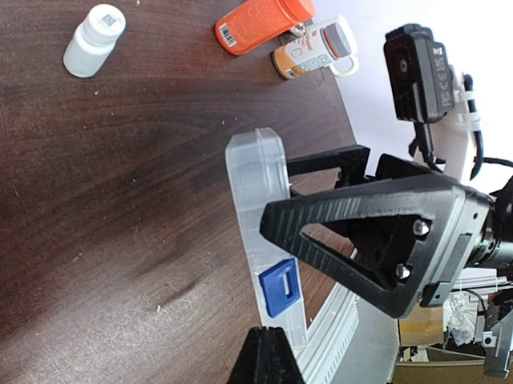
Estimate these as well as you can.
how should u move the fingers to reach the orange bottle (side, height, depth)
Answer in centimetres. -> 1.0 centimetres to the left, then 16.0 centimetres up, then 23.3 centimetres forward
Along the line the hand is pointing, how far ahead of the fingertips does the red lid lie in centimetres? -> around 21.8 centimetres
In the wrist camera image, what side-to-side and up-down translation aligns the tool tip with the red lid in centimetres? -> 3.5 centimetres to the right, then 16.9 centimetres up
